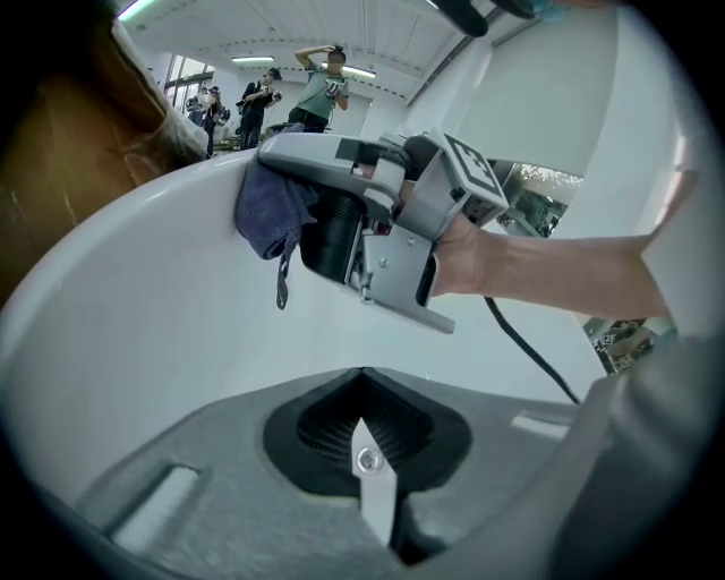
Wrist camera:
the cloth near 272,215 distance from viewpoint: 123 millimetres.
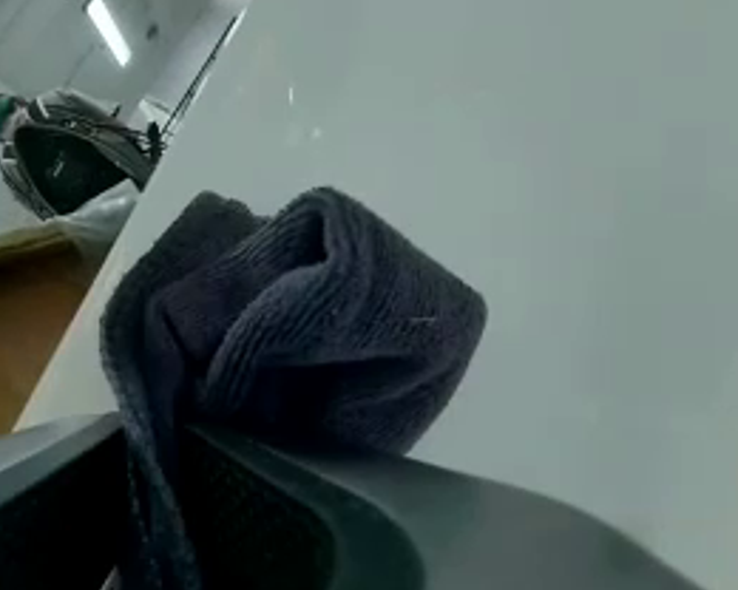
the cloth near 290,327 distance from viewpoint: 96 millimetres.
